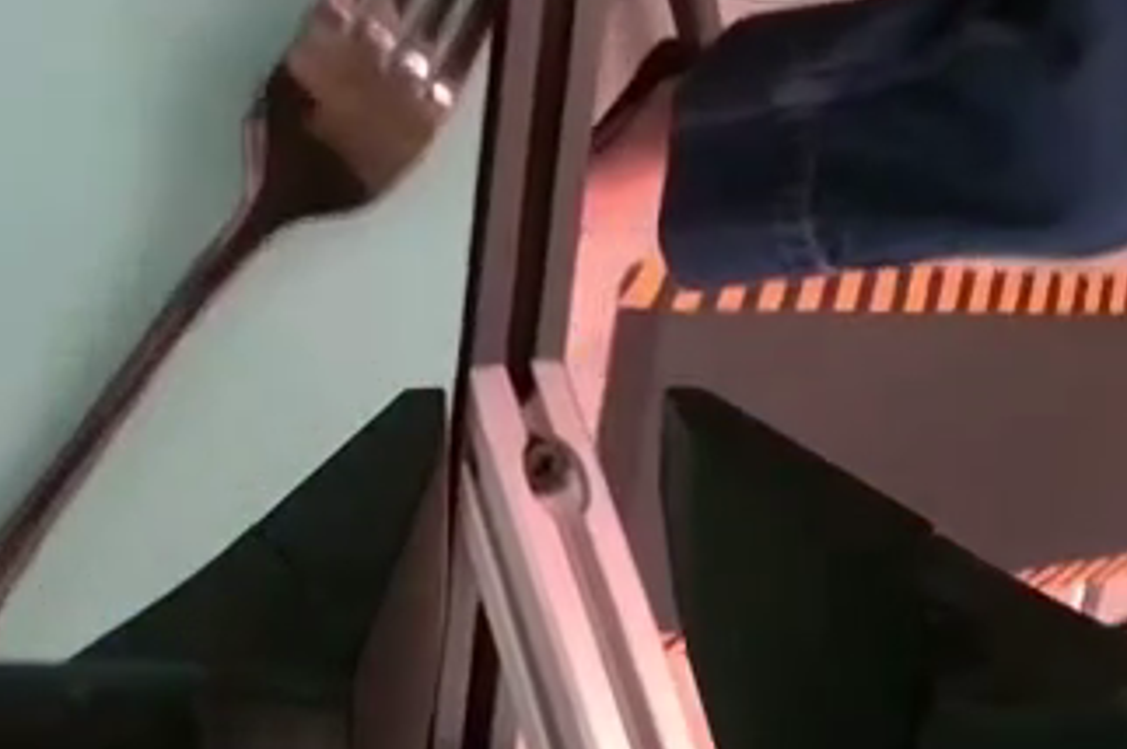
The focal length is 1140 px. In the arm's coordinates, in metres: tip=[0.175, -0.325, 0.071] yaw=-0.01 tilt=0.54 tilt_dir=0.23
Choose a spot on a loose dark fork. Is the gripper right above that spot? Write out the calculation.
Loose dark fork: pixel (330, 120)
Where the gripper would land: (257, 264)
Error right in the image: about 0.009 m
Error up in the image: about 0.022 m
Image right, in the arm's axes = (cos(yaw), sin(yaw)) = (cos(-0.01), sin(-0.01)) = (1.000, -0.010)
Image up, in the arm's axes = (-sin(yaw), cos(yaw)) = (0.010, 1.000)
Move = error right * image right + error up * image up = 0.009 * (1.000, -0.010) + 0.022 * (0.010, 1.000) = (0.009, 0.022) m
Goal = tip + move = (0.175, -0.325) + (0.009, 0.022) = (0.184, -0.303) m
Distance to move = sqrt(0.009^2 + 0.022^2) = 0.024 m
Lined up (within 0.02 m)? 0.024 >= 0.02, so no
